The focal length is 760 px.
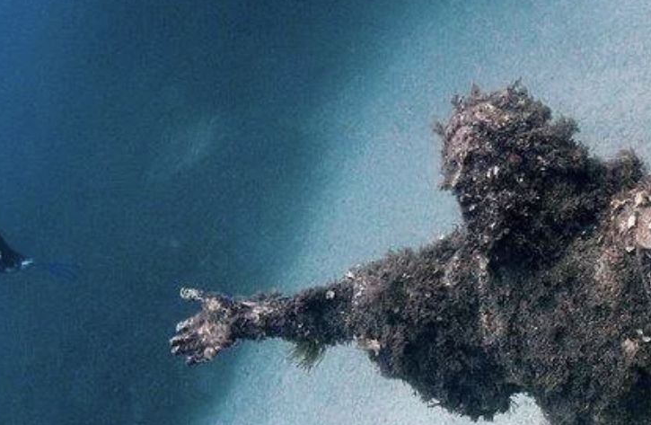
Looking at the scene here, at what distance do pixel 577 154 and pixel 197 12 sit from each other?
1678 cm

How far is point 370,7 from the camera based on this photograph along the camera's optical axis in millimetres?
16754

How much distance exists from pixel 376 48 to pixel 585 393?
1257cm

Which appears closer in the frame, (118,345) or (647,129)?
(647,129)

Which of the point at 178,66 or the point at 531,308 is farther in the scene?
the point at 178,66

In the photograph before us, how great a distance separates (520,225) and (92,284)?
1532 cm

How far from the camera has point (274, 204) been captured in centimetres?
1599

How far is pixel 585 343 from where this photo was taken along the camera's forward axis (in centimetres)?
408

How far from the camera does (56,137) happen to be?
23.3 m

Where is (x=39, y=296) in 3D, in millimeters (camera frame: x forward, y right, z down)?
(19891, -6981, 2149)

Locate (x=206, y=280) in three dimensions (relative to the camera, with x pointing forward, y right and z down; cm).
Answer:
(1594, -238, 142)

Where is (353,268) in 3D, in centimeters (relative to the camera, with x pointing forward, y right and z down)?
(573, 21, 42)

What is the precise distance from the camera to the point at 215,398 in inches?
577

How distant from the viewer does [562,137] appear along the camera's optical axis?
466 centimetres

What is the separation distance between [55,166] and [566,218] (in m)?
20.2

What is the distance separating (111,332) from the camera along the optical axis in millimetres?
16888

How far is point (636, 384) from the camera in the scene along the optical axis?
12.8 feet

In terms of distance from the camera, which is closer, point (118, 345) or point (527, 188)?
point (527, 188)

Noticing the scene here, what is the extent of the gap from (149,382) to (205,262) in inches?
105

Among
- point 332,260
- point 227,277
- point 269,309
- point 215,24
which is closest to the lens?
point 269,309

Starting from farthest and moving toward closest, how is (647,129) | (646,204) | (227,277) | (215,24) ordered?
(215,24) → (227,277) → (647,129) → (646,204)

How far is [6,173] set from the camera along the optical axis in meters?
24.6

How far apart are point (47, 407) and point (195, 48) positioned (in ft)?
30.0
